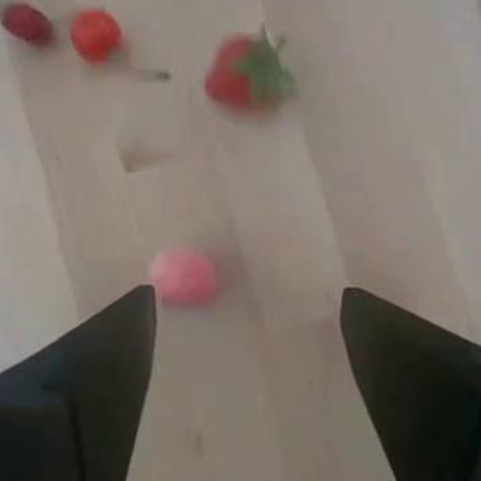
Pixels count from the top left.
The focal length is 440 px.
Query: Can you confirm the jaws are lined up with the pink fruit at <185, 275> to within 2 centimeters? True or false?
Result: false
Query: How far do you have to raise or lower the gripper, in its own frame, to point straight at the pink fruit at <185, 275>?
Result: down: 2.8 centimeters
